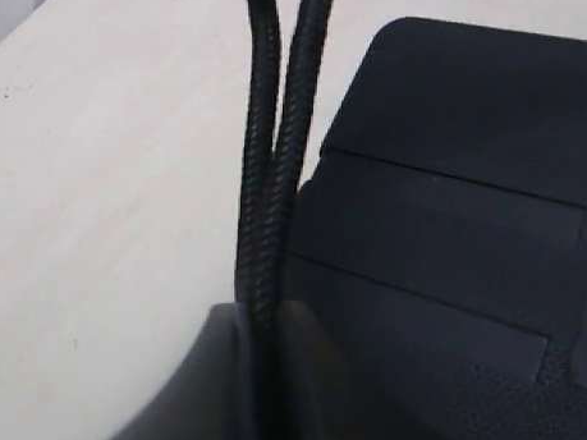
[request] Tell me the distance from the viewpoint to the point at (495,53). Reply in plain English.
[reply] From the lens, the point at (495,53) is about 20cm away.
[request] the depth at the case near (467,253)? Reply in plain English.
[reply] The range from the camera to the case near (467,253) is 17cm.
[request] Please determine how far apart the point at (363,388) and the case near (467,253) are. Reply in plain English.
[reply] The straight-line distance between the point at (363,388) and the case near (467,253) is 10cm.
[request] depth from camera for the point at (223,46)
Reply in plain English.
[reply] The point at (223,46) sits 33cm from the camera.
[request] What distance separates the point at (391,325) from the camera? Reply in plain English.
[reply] The range from the camera to the point at (391,325) is 17cm.
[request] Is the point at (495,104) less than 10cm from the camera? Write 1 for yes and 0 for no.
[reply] 0
